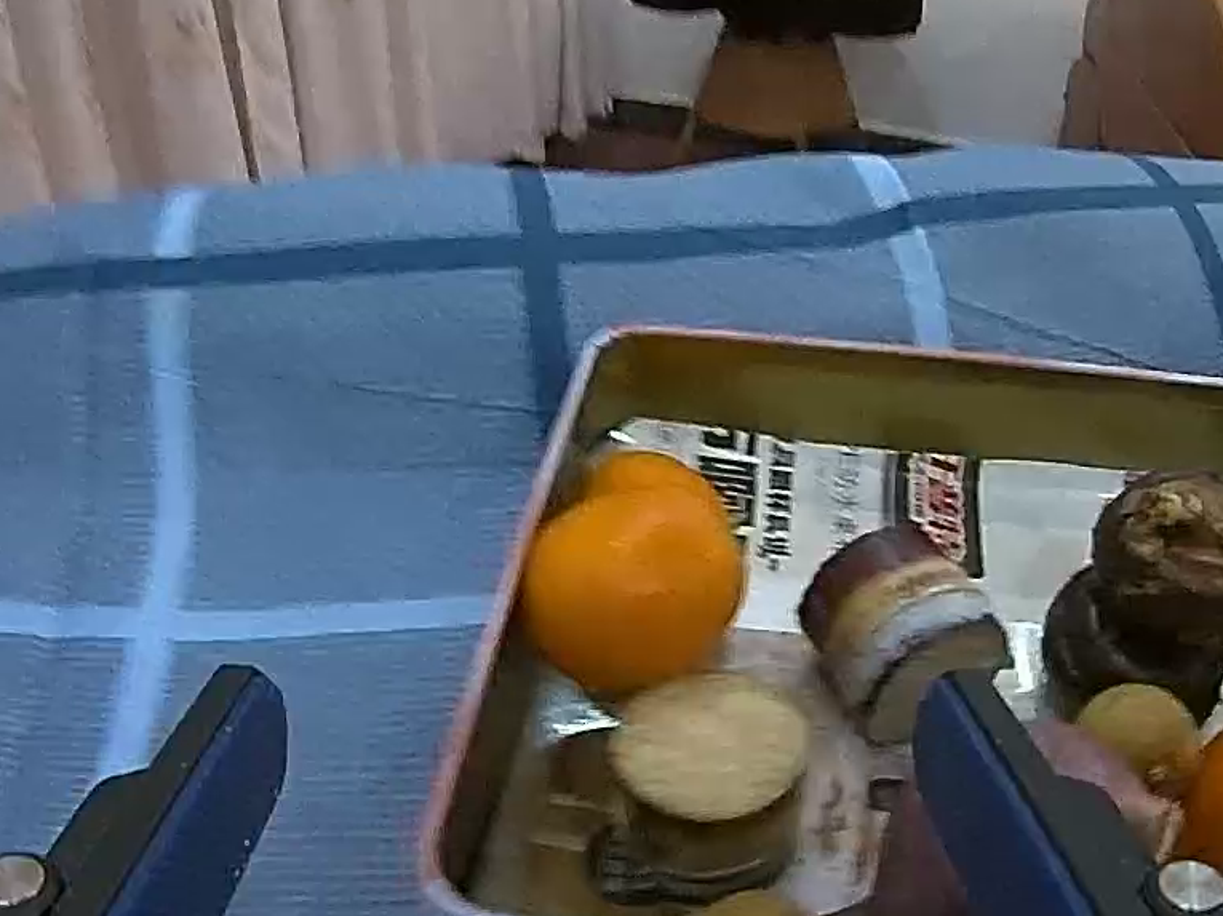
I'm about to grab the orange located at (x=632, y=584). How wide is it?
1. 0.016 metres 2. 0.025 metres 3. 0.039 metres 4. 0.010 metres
3.

